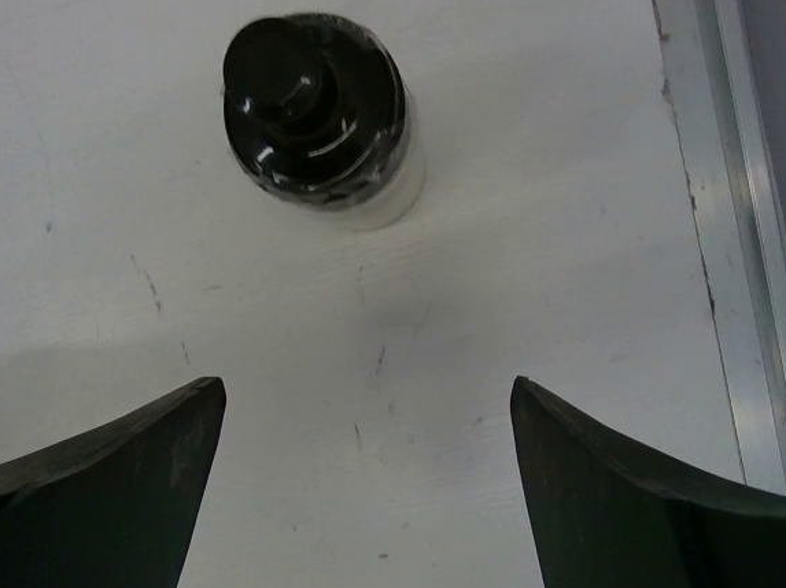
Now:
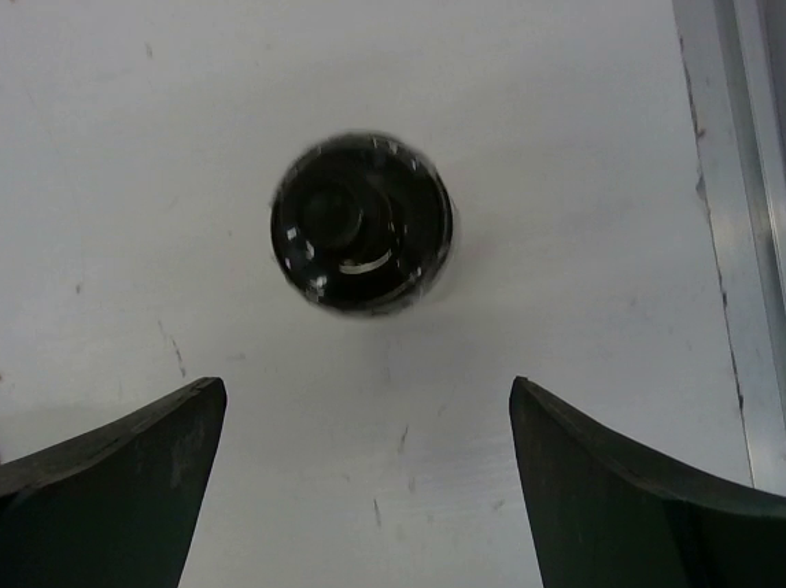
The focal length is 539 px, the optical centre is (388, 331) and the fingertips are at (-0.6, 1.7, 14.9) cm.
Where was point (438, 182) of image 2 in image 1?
[388, 59]
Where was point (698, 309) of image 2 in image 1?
[668, 214]
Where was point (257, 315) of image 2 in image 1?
[228, 245]
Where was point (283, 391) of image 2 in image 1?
[259, 319]
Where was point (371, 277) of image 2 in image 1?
[324, 159]
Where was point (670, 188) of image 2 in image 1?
[635, 92]
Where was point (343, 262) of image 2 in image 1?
[297, 144]
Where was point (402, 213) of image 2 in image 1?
[352, 94]
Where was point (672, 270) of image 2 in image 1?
[640, 176]
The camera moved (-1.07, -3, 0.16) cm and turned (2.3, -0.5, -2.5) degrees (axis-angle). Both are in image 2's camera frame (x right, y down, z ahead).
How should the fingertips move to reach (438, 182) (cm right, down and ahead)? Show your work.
Match in image 1: (388, 59)
Lens distortion: small
Without the rotation = (388, 59) rotated by (-2.3, 0.5, 2.5) degrees = (404, 86)
Parallax in y = 86 - 182 = -96 px
Pixels from centre = 86 - 331 = -245 px
Depth = (focal length · move down - pixels from centre · move ahead) / parallax = (539 · (-3) - (-245) · 0.16) / (-96) = (-1617 - (-39.2)) / (-96) = -1577.8 / (-96) = 16.4 cm
Right of the camera = (x - centre x) · depth / focal length = (438 - 388) · 16.4 / 539 = 1.5 cm
Down from the camera = (y - centre y) · depth / focal length = (182 - 331) · 16.4 / 539 = -4.5 cm
From the fingertips = (right, down, depth) - fingertips = (1.5, -4.5, 16.4) - (-0.6, 1.7, 14.9) = (2.1, -6.2, 1.5) cm
Between the fingers? no
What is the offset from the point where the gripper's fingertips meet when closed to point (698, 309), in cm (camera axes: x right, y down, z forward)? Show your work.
Match in image 1: (668, 214)
Lens distortion: small
Without the rotation = (668, 214) rotated by (-2.3, 0.5, 2.5) degrees = (676, 248)
Parallax in y = 248 - 309 = -61 px
Pixels from centre = 248 - 331 = -83 px
Depth = (focal length · move down - pixels from centre · move ahead) / parallax = (539 · (-3) - (-83) · 0.16) / (-61) = (-1617 - (-13.28)) / (-61) = -1603.72 / (-61) = 26.3 cm
Right of the camera ≈ 15.3 cm
Down from the camera ≈ -1.1 cm
From the fingertips = (right, down, depth) - fingertips = (15.3, -1.1, 26.3) - (-0.6, 1.7, 14.9) = (15.9, -2.8, 11.4) cm
Between the fingers? no
